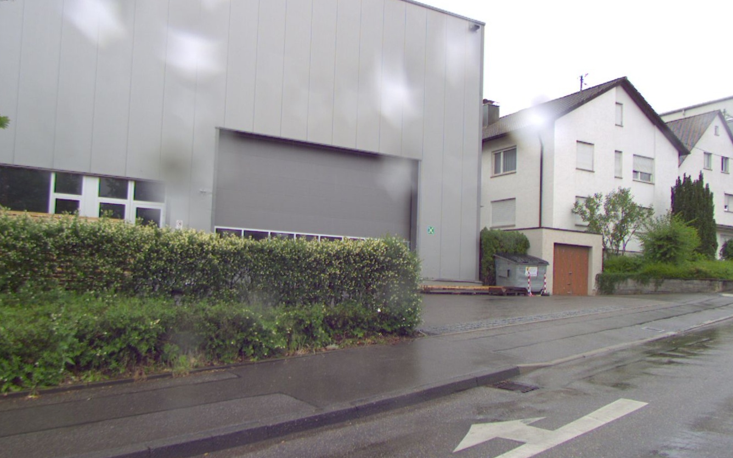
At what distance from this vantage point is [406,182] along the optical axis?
2164 cm

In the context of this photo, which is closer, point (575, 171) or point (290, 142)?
point (290, 142)

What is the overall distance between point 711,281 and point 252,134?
18290 millimetres

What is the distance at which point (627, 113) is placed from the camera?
31.1m

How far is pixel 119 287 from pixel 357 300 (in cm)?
359

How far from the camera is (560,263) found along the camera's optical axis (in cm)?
2424

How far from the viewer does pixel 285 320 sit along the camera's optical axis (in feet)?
24.3

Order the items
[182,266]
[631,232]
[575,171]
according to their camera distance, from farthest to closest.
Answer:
1. [575,171]
2. [631,232]
3. [182,266]

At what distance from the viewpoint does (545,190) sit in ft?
92.5

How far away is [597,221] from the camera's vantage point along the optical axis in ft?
88.7

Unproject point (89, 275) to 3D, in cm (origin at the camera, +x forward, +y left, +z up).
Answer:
(720, 385, -62)

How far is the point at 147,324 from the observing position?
19.3ft

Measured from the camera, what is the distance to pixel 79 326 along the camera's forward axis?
5.62 meters

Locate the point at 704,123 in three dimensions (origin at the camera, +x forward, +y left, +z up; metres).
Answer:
(43.54, -24.87, 7.52)

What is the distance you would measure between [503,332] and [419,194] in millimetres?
11787

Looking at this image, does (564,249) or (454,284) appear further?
(564,249)

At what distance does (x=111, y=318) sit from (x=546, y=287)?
19673mm

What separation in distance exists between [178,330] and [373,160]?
15.2 metres

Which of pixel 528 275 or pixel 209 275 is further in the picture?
pixel 528 275

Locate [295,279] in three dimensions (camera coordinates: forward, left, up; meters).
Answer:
(8.23, 1.08, -0.74)

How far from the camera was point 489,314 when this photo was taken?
1252cm

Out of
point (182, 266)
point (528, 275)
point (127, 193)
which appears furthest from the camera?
point (528, 275)

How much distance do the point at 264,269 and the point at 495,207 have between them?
24.7 meters
